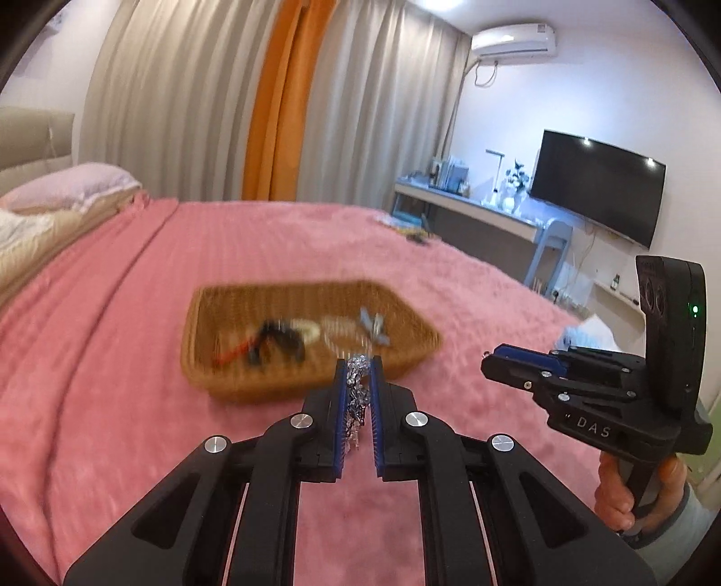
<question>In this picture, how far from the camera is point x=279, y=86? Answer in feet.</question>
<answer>~4.9 feet</answer>
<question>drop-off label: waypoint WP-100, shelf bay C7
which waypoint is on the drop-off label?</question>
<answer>waypoint WP-100</answer>
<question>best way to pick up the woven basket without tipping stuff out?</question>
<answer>grip the rim, keep it level</answer>
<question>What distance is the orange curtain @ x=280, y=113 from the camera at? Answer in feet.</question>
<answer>~5.3 feet</answer>
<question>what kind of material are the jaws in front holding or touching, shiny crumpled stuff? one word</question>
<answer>foil</answer>
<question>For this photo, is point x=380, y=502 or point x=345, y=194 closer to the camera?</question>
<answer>point x=380, y=502</answer>
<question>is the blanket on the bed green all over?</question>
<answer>no, it's pink</answer>
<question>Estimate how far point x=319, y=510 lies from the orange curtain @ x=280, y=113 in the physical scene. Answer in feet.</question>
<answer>~7.1 feet</answer>
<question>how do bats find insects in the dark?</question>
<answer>Many bats use echolocation, making calls and listening for the echoes.</answer>
